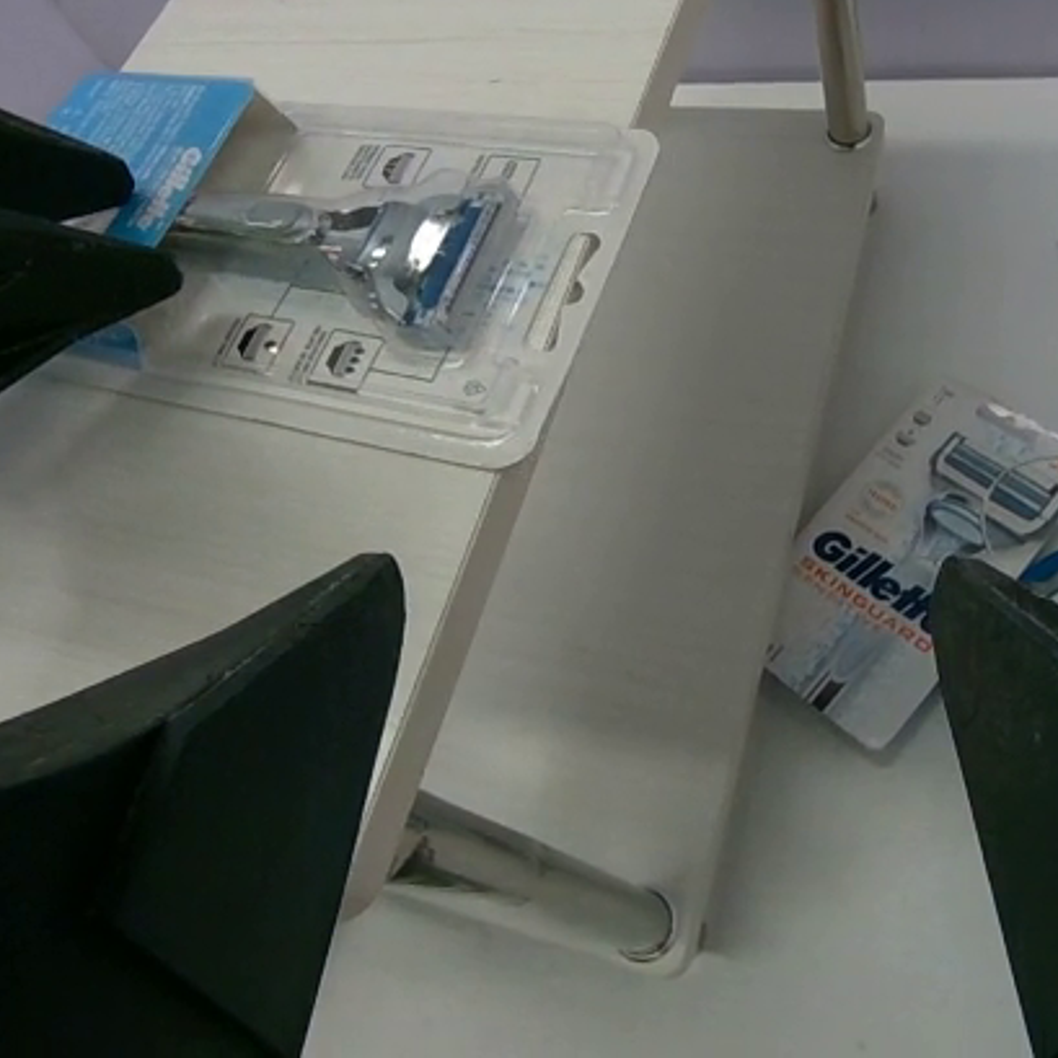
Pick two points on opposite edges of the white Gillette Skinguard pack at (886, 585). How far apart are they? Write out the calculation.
Real size ≈ 19.8 cm
Edges: (801, 698), (1018, 414)
Size in pixels = √((1018 - 801)² + (698 - 414)²) = 357 px
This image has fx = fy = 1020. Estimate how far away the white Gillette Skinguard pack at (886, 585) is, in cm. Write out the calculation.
Depth = focal length × real size / size in pixels = 1020 × 19.8 / 357 = 56.6 cm
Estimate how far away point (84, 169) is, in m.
0.26
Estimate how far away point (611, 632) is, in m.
0.51
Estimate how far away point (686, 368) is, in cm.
57.4
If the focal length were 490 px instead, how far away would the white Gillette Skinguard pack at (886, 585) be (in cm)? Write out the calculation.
Depth = focal length × real size / size in pixels = 490 × 19.8 / 357 = 27.2 cm
